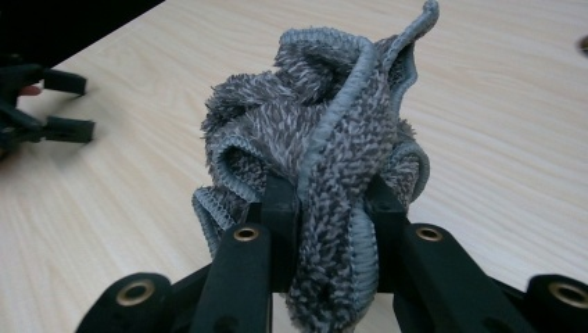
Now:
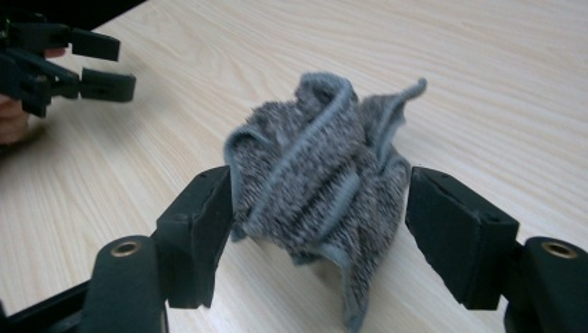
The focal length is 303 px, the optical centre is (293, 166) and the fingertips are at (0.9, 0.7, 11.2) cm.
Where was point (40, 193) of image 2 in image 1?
[6, 226]
